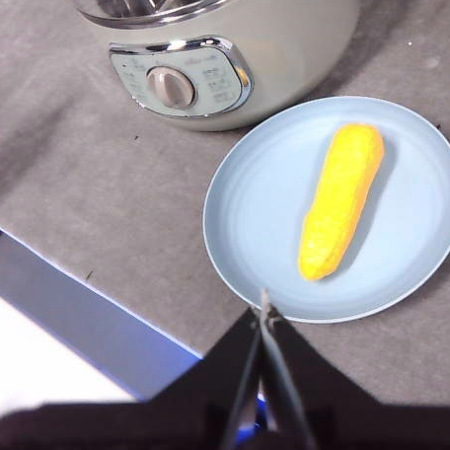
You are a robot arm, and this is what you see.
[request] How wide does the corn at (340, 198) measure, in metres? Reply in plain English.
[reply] The corn at (340, 198) measures 0.037 metres across.
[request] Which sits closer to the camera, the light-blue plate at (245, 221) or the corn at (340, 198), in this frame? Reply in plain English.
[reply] When the light-blue plate at (245, 221) and the corn at (340, 198) are compared by distance to the camera, the closer is the corn.
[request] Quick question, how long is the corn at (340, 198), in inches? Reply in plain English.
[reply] End to end, the corn at (340, 198) spans about 5.0 inches.
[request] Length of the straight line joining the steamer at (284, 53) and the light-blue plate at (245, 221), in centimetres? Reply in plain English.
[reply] A string stretched from the steamer at (284, 53) to the light-blue plate at (245, 221) would measure 14.0 centimetres.
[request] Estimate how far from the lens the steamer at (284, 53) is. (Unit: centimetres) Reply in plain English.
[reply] The distance between the lens and the steamer at (284, 53) is 36.0 centimetres.
